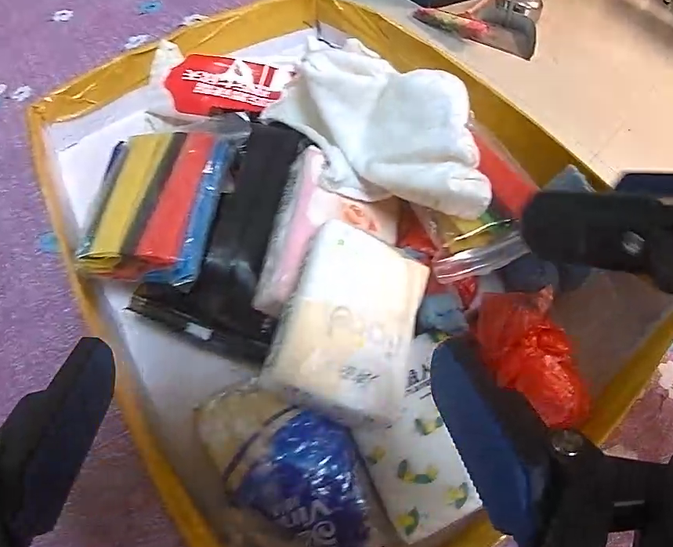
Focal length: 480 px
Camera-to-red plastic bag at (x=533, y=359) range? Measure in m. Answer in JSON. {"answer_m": 0.170}
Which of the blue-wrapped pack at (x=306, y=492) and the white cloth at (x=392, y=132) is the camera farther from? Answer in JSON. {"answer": "white cloth"}
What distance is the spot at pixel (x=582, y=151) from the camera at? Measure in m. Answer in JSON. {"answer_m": 1.442}
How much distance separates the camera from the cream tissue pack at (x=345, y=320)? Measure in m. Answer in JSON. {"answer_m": 0.159}
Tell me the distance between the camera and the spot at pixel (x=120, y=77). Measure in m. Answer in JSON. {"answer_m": 0.268}
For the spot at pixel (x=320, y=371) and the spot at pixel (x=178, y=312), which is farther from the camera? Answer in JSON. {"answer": "spot at pixel (x=178, y=312)"}
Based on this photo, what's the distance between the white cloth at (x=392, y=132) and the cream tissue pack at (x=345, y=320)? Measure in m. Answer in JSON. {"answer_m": 0.083}
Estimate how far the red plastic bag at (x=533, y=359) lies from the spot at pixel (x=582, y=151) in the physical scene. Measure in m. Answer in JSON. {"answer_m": 1.543}
